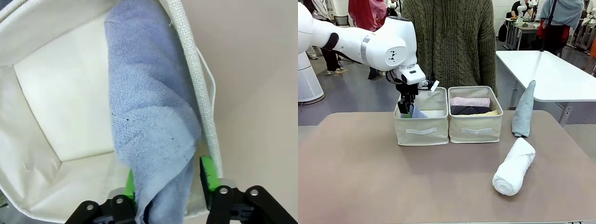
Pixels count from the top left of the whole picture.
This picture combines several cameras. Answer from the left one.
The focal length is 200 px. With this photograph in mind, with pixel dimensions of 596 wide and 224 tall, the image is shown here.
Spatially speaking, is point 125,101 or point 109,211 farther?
point 125,101

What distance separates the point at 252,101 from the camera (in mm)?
260

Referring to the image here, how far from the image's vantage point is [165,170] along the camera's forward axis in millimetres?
117

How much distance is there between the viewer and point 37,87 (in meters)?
0.29

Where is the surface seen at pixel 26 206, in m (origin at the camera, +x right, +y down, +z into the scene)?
(-0.187, 0.142, 0.235)

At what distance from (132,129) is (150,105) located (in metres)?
0.02

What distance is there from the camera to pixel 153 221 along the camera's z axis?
115 mm

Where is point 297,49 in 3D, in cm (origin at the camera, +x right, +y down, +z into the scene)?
(21.3, -9.1, 21.7)

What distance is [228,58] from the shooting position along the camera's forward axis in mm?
241

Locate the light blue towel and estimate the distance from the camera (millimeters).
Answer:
[151, 118], 134 millimeters

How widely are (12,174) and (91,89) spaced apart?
0.585 feet

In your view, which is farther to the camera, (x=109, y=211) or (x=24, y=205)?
(x=24, y=205)

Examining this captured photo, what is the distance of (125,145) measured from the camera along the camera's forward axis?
138 millimetres

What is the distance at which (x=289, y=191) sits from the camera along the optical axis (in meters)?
0.33

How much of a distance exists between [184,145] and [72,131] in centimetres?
24.2

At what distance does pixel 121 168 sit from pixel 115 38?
7.06 inches

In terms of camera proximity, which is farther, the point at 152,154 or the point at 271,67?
the point at 271,67

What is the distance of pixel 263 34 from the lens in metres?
0.22
